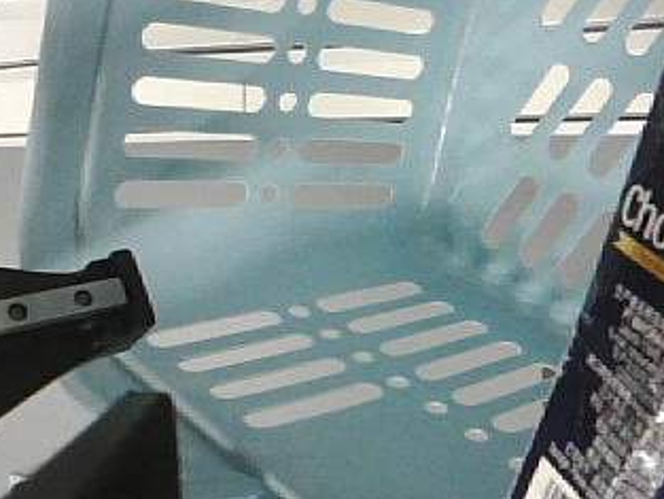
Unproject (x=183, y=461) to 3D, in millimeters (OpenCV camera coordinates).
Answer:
(-37, 53, 272)

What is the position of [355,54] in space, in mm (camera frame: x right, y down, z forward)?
(8, -69, 366)

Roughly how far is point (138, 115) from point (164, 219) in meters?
0.035

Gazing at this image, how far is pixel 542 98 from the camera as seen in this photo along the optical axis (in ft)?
1.160

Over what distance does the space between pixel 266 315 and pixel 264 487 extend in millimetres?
87

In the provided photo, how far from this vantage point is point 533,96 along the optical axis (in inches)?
14.03

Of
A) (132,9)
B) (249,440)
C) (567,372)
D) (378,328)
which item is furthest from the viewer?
(378,328)

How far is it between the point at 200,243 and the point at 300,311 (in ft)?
0.130

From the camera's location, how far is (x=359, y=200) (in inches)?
15.21

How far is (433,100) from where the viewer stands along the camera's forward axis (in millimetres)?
384

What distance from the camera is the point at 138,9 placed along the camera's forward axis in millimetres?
318

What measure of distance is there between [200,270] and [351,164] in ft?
0.229

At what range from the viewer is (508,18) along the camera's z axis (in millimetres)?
359

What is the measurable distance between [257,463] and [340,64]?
0.500 feet

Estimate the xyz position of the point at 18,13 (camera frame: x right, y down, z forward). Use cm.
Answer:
(-16.8, -12.7, 57.9)

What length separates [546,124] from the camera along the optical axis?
35.4 cm

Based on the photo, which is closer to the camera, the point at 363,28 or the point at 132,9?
the point at 132,9

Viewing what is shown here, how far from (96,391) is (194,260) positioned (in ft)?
0.207

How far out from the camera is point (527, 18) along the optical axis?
0.353 metres

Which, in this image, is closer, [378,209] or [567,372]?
[567,372]

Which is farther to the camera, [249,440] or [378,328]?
[378,328]

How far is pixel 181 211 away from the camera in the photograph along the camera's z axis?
1.135 feet

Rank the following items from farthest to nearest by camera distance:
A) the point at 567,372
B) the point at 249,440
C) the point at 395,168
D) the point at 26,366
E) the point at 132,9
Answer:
1. the point at 395,168
2. the point at 132,9
3. the point at 249,440
4. the point at 26,366
5. the point at 567,372
